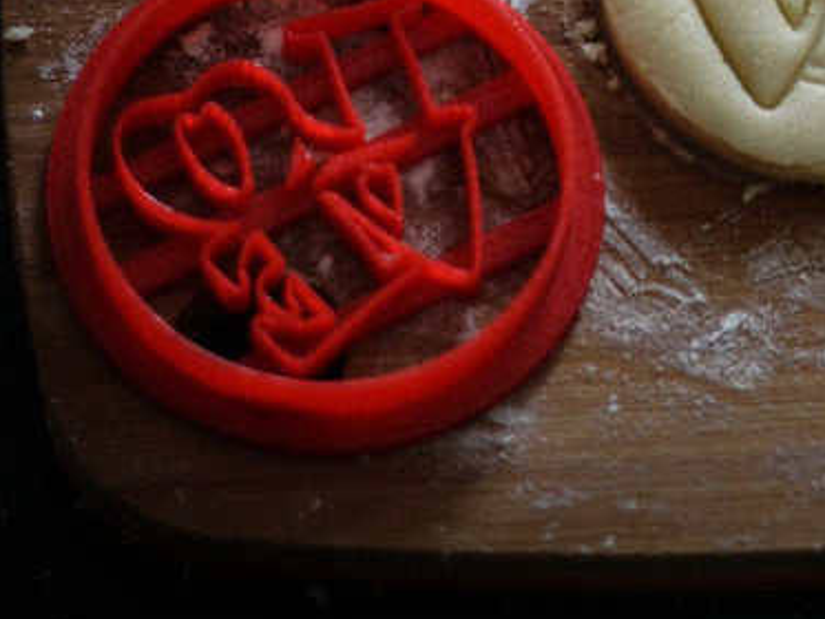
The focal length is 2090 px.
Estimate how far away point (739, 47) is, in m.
0.31
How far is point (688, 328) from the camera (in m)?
0.30
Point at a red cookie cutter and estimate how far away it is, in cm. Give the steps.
Location: (335, 175)
Edges: (47, 202), (600, 193)
Size in pixels = sqrt((600 - 47)^2 + (202 - 193)^2) = 553 px
Real size ≈ 8.1 cm
Distance from the camera = focal length * real size / size in pixels = 2090 * 8.1 / 553 = 30.6 cm
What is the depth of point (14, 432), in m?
0.32
